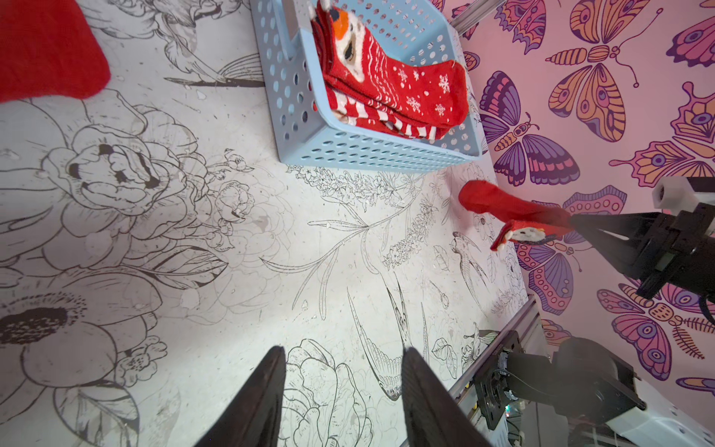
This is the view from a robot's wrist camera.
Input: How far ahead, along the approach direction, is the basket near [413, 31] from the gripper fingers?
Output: Around 15.4 inches.
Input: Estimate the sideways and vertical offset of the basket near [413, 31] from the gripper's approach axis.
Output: Right by 4.0 inches and up by 6.0 inches.
